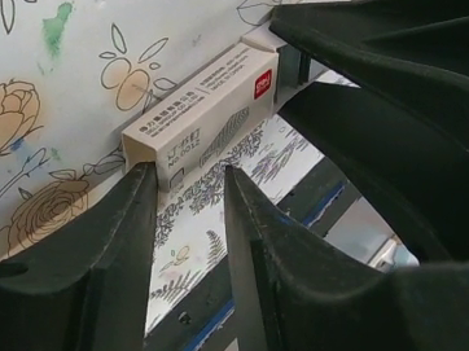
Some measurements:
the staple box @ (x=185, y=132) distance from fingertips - 1.3 cm
